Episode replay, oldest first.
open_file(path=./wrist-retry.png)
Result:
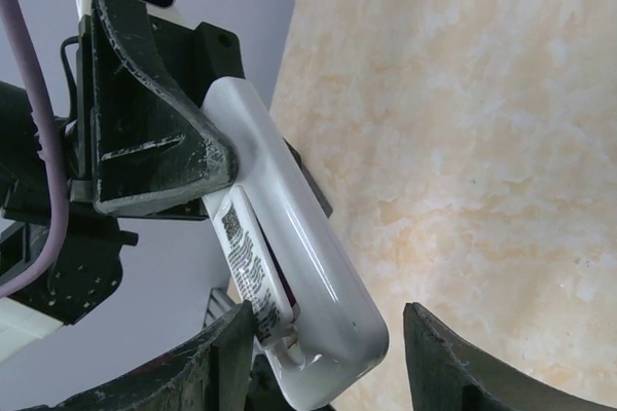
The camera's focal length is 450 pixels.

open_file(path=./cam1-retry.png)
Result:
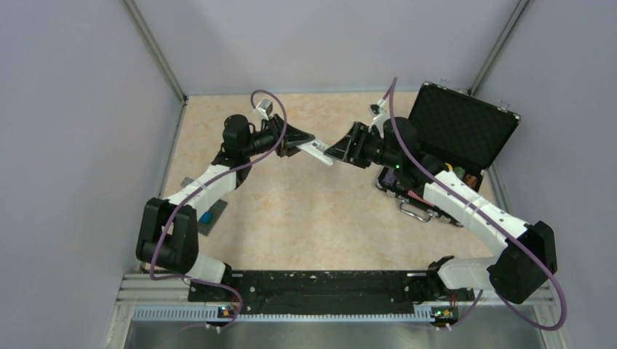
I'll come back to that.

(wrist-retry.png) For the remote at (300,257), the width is 4.1 centimetres.
